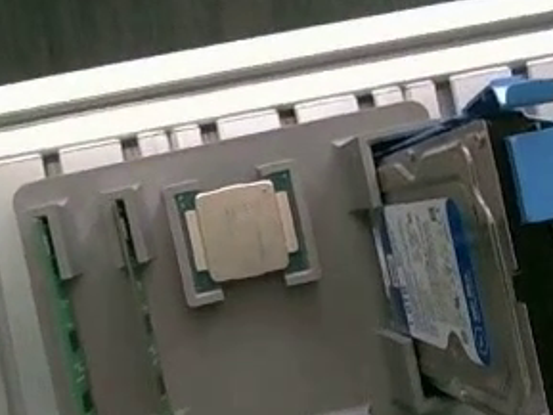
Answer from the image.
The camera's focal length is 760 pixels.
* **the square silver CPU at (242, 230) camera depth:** 35.4 cm
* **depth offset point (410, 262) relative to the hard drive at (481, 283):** 6.8 cm
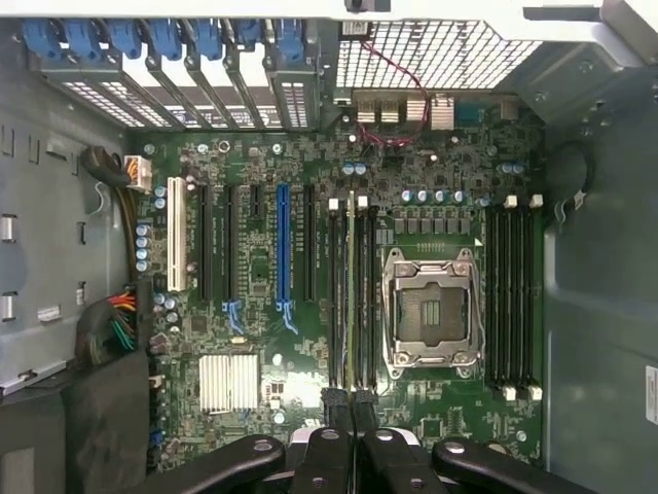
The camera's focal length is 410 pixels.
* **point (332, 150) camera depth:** 32.0 cm
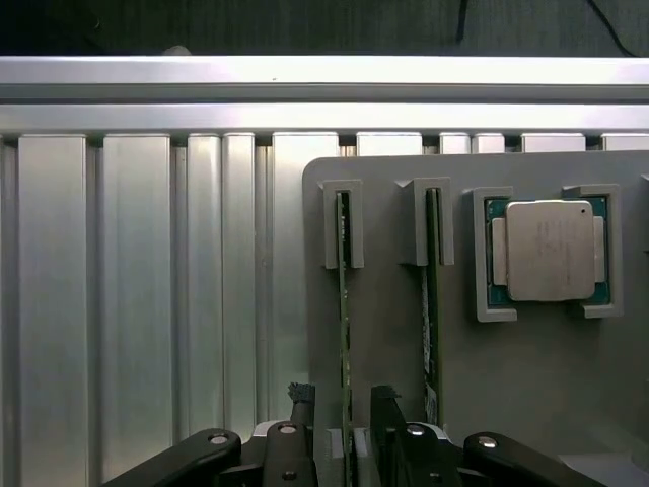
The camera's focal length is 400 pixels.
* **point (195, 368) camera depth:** 18.6 cm
